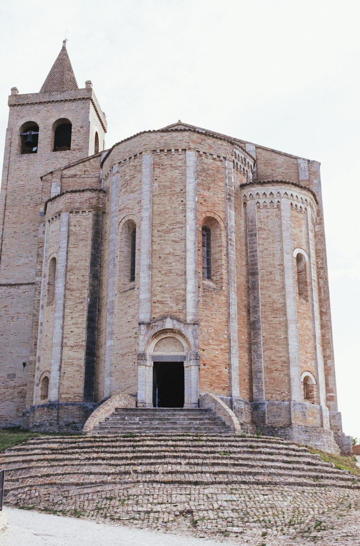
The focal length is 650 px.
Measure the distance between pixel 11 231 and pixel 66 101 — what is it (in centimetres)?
792

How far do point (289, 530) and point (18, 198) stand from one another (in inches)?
997

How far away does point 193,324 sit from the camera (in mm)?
21816

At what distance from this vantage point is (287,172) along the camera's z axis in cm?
2743

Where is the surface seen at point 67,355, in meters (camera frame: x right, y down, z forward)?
(-4.22, 3.10, 24.25)

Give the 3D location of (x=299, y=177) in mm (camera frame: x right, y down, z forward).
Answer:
(5032, -4015, 27224)

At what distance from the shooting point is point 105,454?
15.7 m

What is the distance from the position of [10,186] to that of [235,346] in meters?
16.5

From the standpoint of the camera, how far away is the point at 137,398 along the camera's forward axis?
21.2m

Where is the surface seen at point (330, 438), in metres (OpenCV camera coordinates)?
(5.22, 5.76, 22.83)

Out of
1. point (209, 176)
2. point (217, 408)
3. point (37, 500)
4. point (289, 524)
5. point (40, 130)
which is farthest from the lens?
point (40, 130)

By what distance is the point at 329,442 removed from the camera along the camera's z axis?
74.3 ft

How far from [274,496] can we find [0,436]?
32.7 ft

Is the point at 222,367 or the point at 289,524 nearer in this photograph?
the point at 289,524

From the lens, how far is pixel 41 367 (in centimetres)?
2514

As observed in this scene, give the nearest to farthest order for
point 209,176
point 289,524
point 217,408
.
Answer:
point 289,524
point 217,408
point 209,176

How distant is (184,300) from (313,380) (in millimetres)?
5615

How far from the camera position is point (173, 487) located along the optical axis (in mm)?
13408

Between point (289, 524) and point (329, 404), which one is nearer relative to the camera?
point (289, 524)

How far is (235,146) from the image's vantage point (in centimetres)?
2534

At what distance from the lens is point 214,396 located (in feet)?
66.9

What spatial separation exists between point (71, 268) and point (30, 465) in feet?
35.8

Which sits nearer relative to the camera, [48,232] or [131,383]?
[131,383]
